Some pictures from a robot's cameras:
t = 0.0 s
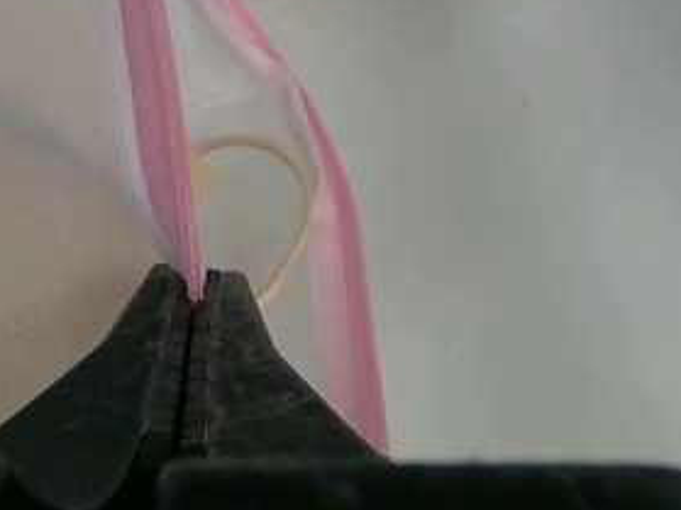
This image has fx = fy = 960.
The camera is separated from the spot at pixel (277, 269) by 324 millimetres.
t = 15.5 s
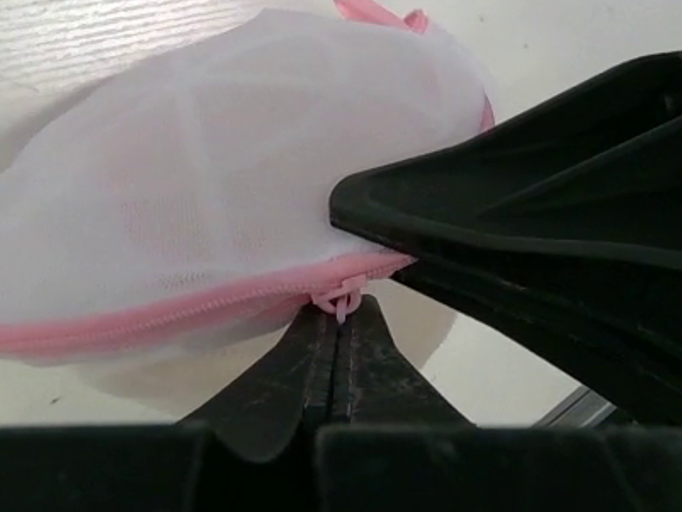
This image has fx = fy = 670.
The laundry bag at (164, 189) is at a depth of 164 millimetres.
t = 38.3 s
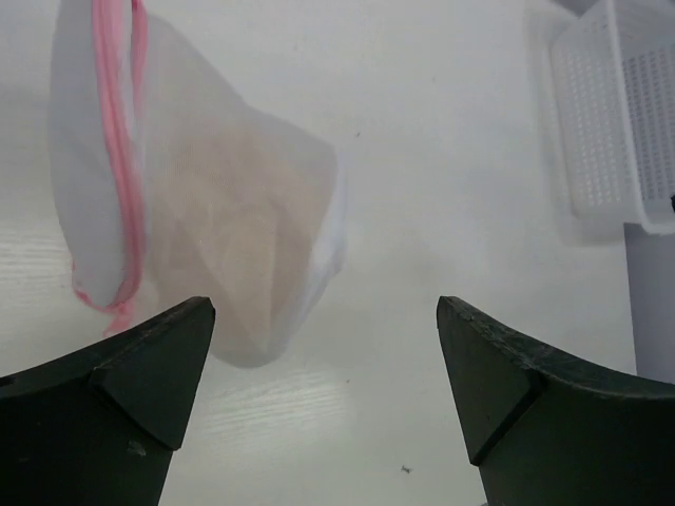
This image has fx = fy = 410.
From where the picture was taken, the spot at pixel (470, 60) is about 518 millimetres away.
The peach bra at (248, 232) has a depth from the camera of 345 millimetres.
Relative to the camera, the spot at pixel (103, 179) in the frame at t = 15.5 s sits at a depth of 174 millimetres.
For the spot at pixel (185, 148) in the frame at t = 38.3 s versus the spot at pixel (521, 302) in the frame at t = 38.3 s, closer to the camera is the spot at pixel (185, 148) in the frame at t = 38.3 s.
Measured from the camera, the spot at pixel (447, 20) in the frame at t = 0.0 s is 376 millimetres away.
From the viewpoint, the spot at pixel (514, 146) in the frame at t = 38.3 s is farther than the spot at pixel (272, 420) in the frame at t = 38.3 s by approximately 211 millimetres.
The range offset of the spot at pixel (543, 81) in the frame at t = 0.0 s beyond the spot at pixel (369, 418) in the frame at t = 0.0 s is 58 millimetres.
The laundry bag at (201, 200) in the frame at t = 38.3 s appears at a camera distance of 326 millimetres.
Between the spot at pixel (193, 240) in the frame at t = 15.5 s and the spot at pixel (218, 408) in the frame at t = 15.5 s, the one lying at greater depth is the spot at pixel (193, 240) in the frame at t = 15.5 s.
